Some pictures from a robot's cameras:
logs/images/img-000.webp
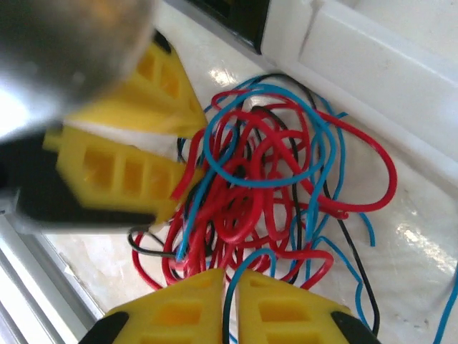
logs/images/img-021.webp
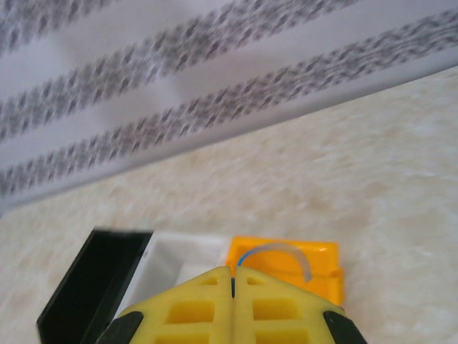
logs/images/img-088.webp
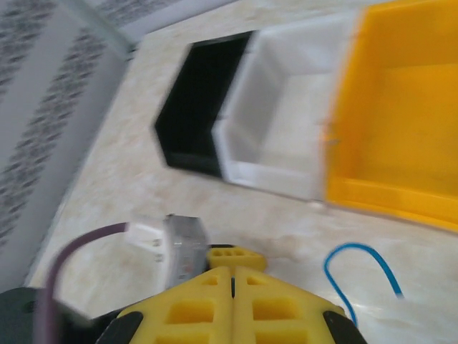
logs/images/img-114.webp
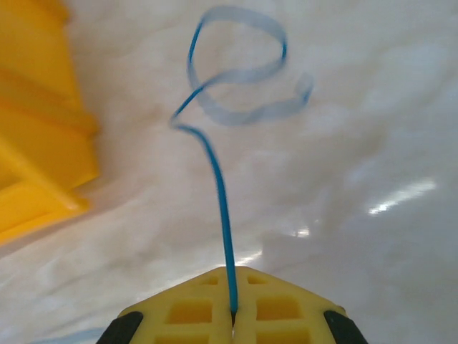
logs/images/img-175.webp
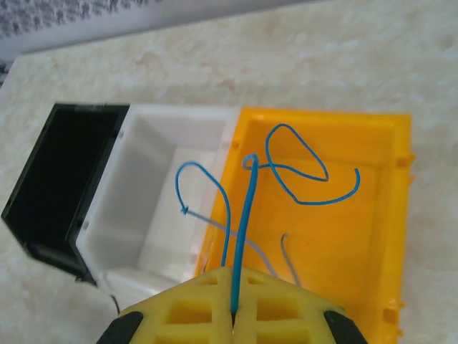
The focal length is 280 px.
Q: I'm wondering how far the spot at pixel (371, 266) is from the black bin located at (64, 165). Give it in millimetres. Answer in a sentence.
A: The black bin located at (64, 165) and the spot at pixel (371, 266) are 333 mm apart.
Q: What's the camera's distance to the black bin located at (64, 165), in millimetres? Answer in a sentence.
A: The distance between the lens and the black bin located at (64, 165) is 330 mm.
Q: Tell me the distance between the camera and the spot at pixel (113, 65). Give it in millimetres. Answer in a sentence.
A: Seen from the camera, the spot at pixel (113, 65) lies at a depth of 447 mm.
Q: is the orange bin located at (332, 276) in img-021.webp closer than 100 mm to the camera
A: no
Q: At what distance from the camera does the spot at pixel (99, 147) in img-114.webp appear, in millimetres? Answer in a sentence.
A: The estimated depth of the spot at pixel (99, 147) in img-114.webp from the camera is 178 mm.
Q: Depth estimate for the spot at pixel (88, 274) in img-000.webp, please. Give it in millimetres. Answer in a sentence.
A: The spot at pixel (88, 274) in img-000.webp has a depth from the camera of 177 mm.
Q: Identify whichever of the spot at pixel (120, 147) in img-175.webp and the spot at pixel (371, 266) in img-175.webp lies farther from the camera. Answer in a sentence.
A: Comparing the spot at pixel (371, 266) in img-175.webp and the spot at pixel (120, 147) in img-175.webp, the more distant object is the spot at pixel (120, 147) in img-175.webp.
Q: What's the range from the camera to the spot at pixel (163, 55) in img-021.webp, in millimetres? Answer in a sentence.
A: Measured from the camera, the spot at pixel (163, 55) in img-021.webp is 488 mm away.
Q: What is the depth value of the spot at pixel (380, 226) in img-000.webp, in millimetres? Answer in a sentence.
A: The range from the camera to the spot at pixel (380, 226) in img-000.webp is 117 mm.
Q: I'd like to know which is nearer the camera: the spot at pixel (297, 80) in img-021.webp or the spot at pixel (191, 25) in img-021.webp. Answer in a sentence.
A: The spot at pixel (297, 80) in img-021.webp and the spot at pixel (191, 25) in img-021.webp differ in depth, and the closer of them is the spot at pixel (191, 25) in img-021.webp.
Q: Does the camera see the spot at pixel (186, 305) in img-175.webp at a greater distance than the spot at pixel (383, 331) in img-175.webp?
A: no
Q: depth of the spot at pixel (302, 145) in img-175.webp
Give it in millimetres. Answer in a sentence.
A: The camera sees the spot at pixel (302, 145) in img-175.webp at a depth of 243 mm.
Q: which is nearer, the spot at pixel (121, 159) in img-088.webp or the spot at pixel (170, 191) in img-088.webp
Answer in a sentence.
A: Of the two, the spot at pixel (121, 159) in img-088.webp and the spot at pixel (170, 191) in img-088.webp, the one nearest the camera is the spot at pixel (170, 191) in img-088.webp.
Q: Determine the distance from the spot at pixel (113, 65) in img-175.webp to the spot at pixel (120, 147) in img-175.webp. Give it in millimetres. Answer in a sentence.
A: The estimated distance from the spot at pixel (120, 147) in img-175.webp to the spot at pixel (113, 65) in img-175.webp is 253 mm.
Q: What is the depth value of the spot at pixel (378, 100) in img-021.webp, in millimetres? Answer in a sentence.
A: Measured from the camera, the spot at pixel (378, 100) in img-021.webp is 518 mm away.
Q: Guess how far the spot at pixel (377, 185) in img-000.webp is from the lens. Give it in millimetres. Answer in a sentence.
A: Looking through the camera, the spot at pixel (377, 185) in img-000.webp is about 117 mm away.
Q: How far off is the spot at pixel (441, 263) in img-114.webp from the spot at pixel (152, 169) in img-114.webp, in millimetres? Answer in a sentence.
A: The 3D distance between the spot at pixel (152, 169) in img-114.webp and the spot at pixel (441, 263) in img-114.webp comes to 146 mm.
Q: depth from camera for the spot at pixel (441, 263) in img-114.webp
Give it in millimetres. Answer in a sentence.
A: From where the picture was taken, the spot at pixel (441, 263) in img-114.webp is about 114 mm away.
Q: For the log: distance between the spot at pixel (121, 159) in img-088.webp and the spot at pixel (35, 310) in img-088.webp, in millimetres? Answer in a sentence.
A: A string stretched from the spot at pixel (121, 159) in img-088.webp to the spot at pixel (35, 310) in img-088.webp would measure 413 mm.
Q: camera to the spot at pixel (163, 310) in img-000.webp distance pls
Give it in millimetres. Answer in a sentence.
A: The spot at pixel (163, 310) in img-000.webp lies at roughly 69 mm from the camera.
